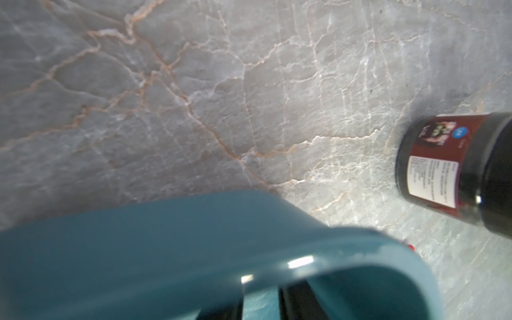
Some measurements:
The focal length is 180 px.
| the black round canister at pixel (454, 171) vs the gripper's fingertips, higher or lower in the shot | higher |
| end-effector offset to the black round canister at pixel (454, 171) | right: 0.116 meters, up: 0.033 meters and forward: 0.029 meters |
